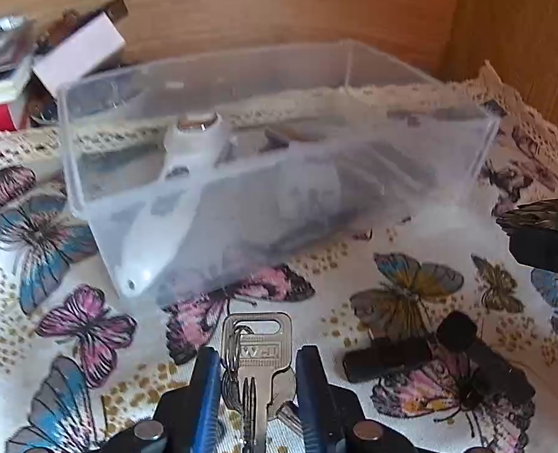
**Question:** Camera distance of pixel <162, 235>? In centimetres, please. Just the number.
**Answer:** 14.6

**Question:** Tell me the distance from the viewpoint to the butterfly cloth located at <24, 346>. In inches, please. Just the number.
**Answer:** 5.9

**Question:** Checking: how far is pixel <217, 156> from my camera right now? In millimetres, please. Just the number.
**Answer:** 243

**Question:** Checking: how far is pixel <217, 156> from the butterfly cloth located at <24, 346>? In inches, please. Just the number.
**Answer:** 6.4

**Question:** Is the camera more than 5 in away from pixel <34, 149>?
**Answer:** yes

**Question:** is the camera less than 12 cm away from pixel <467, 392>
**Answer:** no

